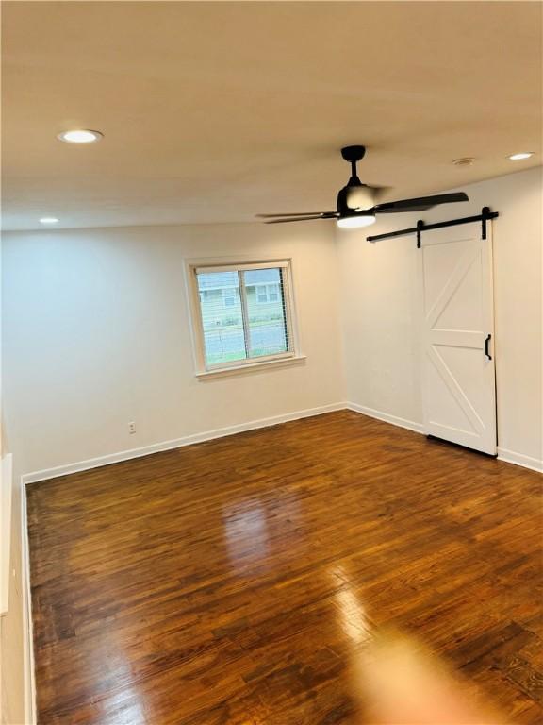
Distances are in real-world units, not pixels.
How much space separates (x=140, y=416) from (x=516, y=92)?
4.53m

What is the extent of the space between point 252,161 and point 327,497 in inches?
104

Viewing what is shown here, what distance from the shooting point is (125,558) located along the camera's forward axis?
10.9ft

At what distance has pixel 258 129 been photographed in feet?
7.37

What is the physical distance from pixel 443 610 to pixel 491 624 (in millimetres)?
234

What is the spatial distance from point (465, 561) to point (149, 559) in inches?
81.8

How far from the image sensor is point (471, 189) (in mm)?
4270

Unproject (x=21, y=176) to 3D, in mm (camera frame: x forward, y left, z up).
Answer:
(2674, 1417, 1054)

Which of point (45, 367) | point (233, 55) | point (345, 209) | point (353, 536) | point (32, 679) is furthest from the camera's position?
point (45, 367)

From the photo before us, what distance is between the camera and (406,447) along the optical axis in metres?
4.93

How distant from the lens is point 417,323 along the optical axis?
5168 millimetres

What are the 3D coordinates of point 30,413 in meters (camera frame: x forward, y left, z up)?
(4.80, 2.45, -0.52)

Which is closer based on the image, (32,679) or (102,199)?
(32,679)

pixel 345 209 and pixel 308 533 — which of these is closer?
pixel 345 209

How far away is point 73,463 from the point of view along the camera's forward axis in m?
5.05

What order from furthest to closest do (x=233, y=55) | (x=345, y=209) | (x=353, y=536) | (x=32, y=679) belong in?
(x=353, y=536)
(x=345, y=209)
(x=32, y=679)
(x=233, y=55)

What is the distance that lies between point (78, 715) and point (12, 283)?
3839mm

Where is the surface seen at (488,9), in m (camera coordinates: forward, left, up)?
(1.33, -0.61, 1.00)

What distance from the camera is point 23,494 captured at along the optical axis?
4434 mm

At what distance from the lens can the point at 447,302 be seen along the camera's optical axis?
15.3 feet

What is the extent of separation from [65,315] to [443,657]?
438 centimetres

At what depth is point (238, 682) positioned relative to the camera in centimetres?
216

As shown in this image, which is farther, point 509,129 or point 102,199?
point 102,199
